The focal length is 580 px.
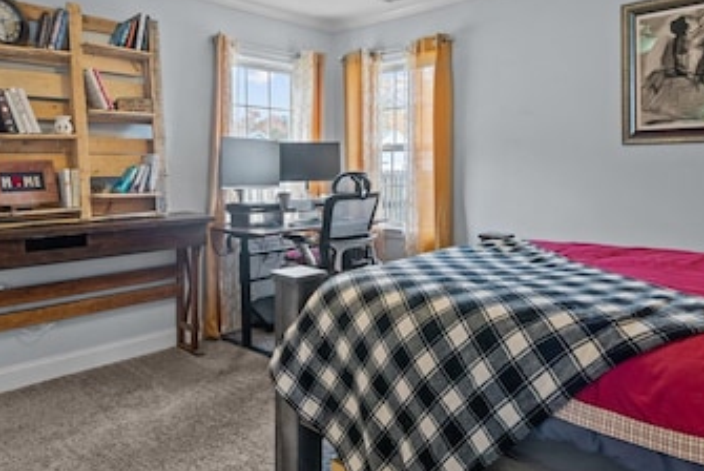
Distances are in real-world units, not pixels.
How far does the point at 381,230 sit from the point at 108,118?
6.94 ft

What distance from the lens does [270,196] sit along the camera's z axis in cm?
454

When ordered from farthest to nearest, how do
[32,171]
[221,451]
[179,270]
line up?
[179,270]
[32,171]
[221,451]

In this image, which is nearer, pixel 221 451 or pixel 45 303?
pixel 221 451

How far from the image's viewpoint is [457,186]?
4144 mm

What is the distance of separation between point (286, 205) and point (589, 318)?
289 centimetres

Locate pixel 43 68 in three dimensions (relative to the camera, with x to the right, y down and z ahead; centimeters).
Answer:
(-174, -95, 322)

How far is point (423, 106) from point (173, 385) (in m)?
2.48

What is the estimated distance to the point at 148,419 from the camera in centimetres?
283

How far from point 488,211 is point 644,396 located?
2.74 meters

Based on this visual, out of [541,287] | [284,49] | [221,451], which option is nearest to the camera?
[541,287]

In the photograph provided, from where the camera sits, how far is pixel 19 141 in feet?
10.3

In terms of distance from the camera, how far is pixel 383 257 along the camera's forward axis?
184 inches

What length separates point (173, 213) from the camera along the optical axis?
12.5 feet

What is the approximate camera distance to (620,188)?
3307 mm

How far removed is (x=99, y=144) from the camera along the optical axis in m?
3.50

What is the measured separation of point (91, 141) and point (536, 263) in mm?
2669

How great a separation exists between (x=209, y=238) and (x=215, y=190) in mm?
338

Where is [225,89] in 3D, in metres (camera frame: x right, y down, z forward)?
(-0.88, -1.04, 4.00)

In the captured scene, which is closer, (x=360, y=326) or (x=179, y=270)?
(x=360, y=326)

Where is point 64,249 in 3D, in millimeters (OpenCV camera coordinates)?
(-1465, 53, 3024)

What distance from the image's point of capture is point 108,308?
11.6 ft

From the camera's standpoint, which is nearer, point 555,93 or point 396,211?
point 555,93
